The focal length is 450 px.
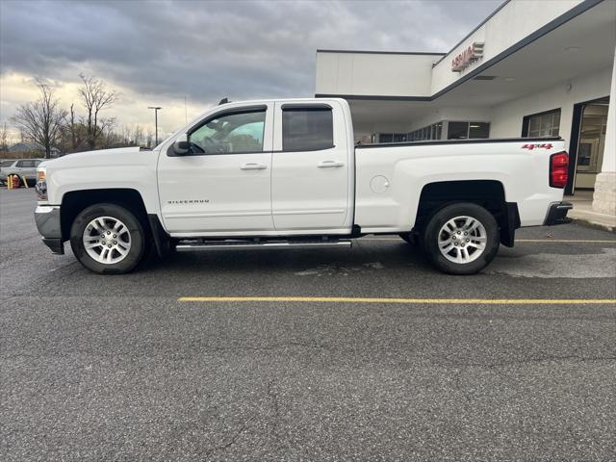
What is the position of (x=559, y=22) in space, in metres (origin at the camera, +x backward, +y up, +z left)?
(-10.23, 4.73, -5.71)

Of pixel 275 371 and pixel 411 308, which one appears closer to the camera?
pixel 275 371

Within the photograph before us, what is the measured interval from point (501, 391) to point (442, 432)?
0.68m

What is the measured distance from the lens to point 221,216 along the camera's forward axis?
5.46m

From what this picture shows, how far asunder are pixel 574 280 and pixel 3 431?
19.0ft

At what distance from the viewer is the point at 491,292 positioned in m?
5.02

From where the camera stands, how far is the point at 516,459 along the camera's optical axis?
90.2 inches

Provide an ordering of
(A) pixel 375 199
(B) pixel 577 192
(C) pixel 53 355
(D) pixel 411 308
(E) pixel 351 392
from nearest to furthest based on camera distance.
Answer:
(E) pixel 351 392
(C) pixel 53 355
(D) pixel 411 308
(A) pixel 375 199
(B) pixel 577 192

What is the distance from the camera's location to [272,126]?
216 inches

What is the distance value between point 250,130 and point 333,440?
3.97 meters

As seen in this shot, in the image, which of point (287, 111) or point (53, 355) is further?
point (287, 111)

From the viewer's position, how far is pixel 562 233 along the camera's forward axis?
28.8ft

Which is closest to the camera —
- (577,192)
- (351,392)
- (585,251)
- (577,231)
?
(351,392)

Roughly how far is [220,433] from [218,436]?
0.08ft

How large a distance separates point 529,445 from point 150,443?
2.04 m

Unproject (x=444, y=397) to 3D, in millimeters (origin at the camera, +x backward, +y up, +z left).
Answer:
(-2877, -1060, -870)

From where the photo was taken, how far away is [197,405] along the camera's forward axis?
280cm

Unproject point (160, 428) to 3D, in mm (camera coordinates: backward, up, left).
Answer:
(-2572, -1129, 844)

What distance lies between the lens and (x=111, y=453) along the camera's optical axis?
93.3 inches

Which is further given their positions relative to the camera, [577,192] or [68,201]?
[577,192]

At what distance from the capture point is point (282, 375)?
3164 millimetres

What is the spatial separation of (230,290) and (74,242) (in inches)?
85.2

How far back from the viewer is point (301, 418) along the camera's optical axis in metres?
2.66
